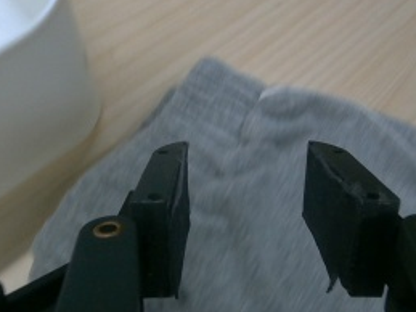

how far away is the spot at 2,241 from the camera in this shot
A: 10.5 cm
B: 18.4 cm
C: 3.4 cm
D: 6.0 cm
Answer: B
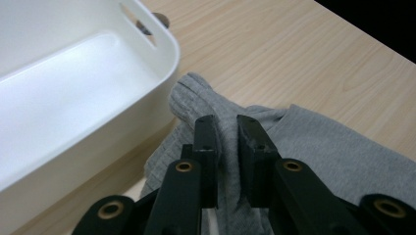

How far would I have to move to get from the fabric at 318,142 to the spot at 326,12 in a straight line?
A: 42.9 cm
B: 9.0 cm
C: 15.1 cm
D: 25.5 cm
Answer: D
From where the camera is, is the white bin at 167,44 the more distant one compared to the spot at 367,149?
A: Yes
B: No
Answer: B
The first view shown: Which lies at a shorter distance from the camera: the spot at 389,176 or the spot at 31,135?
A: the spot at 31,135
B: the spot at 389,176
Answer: A
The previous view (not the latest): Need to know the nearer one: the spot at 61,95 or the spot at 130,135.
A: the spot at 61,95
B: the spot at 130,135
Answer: A
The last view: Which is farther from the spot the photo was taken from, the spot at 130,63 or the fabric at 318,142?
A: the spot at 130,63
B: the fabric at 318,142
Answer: A
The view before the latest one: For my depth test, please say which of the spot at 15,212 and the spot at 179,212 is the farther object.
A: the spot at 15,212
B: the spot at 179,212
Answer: A
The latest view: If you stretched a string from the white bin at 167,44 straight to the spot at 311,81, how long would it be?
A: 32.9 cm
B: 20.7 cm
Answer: B
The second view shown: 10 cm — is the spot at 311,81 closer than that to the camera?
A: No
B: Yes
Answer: A
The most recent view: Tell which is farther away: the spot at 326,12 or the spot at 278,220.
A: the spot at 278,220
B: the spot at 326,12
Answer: B
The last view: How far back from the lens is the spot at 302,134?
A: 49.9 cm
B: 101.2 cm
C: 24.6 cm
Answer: C
